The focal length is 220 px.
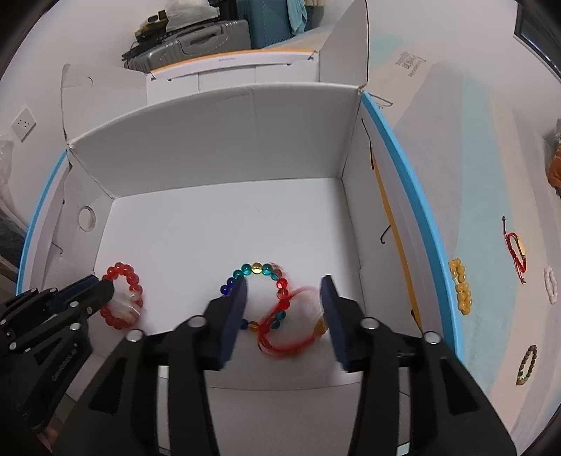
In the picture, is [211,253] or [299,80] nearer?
[211,253]

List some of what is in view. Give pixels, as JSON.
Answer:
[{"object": "yellow bead bracelet", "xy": [461, 286]}, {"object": "red bead bracelet", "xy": [123, 296]}, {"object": "multicoloured bead bracelet", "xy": [261, 296]}, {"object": "white bracelet", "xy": [551, 284]}, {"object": "red tassel cord", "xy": [291, 328]}, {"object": "dark bead bracelet", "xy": [528, 365]}]

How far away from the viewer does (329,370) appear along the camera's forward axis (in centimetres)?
15.4

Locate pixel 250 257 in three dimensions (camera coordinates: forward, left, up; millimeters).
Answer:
(206, 35, -28)

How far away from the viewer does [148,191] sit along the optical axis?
246 millimetres

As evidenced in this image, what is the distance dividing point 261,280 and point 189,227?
0.334 feet

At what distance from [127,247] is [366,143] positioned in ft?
0.923

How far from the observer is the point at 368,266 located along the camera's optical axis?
17.7 cm

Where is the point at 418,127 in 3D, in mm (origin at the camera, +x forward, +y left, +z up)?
(333, -260, 198)

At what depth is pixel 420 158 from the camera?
11.10 inches

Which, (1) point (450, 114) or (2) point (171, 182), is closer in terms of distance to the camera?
(2) point (171, 182)

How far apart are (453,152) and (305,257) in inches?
14.11

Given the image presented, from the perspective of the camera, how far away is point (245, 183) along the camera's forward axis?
248 mm

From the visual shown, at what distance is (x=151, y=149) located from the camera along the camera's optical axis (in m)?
0.188

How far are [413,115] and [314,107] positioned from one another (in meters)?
0.341

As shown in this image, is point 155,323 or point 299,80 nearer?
point 155,323

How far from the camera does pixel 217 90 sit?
0.478 ft

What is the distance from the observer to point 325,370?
15.4cm
